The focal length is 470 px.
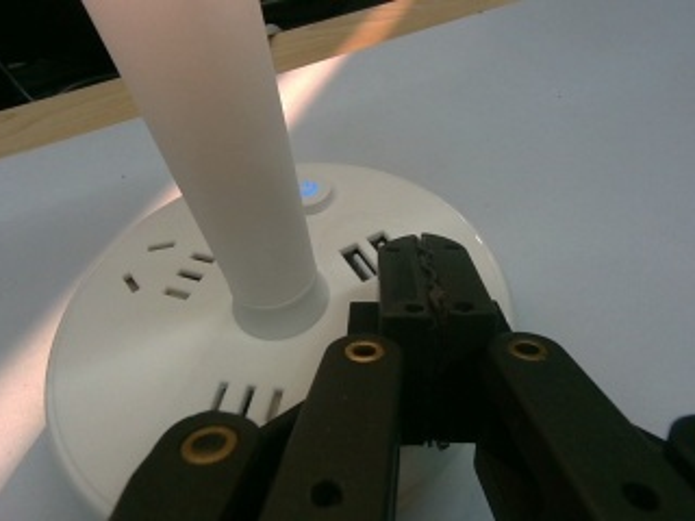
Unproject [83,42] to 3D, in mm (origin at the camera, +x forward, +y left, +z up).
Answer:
(1536, 836, 693)

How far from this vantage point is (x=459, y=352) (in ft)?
0.256

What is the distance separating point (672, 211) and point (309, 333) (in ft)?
0.486

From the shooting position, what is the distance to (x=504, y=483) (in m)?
0.070

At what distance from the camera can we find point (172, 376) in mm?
111

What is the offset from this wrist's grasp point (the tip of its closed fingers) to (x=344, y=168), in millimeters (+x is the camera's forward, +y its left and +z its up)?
(45, 17, 38)

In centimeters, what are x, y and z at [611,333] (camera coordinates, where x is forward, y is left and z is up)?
(14.1, -8.2, -2.3)

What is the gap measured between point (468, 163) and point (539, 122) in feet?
0.155

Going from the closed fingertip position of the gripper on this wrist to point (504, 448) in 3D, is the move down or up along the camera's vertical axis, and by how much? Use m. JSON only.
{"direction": "down", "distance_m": 0.020}

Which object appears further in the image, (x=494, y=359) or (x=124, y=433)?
(x=124, y=433)

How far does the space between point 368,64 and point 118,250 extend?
184 millimetres

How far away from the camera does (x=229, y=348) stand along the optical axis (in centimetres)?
11.5

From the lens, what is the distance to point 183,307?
0.408 feet

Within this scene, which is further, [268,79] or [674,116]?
[674,116]

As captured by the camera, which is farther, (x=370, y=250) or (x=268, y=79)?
(x=370, y=250)

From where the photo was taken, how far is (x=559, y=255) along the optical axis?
16.3 cm

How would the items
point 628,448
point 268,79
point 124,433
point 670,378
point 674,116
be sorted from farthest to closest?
1. point 674,116
2. point 670,378
3. point 124,433
4. point 268,79
5. point 628,448

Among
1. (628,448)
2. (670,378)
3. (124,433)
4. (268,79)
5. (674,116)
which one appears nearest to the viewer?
(628,448)

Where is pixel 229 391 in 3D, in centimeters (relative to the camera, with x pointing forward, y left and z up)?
(10.7, 2.6, -3.0)

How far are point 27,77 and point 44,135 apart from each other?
5.214 ft

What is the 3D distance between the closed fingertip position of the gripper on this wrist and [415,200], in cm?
4.1

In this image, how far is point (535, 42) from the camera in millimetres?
267

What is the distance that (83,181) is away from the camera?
0.216m

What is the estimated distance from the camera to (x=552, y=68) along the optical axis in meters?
0.246

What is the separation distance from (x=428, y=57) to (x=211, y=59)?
0.225 metres

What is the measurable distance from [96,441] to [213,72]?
0.266ft

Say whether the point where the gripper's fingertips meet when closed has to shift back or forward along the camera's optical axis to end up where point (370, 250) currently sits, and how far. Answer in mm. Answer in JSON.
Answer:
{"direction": "forward", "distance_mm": 19}
